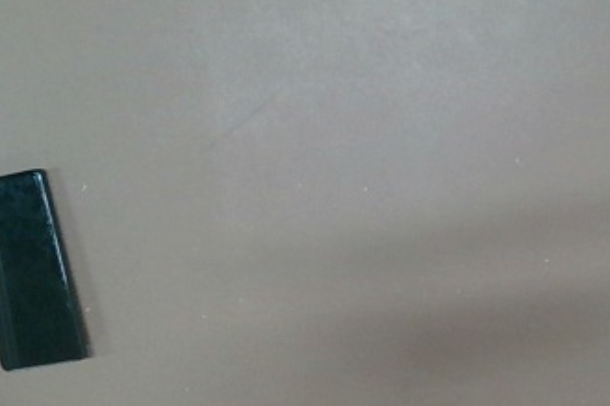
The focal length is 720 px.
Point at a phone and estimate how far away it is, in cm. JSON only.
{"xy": [25, 267], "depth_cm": 57.7}
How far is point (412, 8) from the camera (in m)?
0.535
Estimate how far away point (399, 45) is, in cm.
53.9
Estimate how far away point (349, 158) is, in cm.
55.3
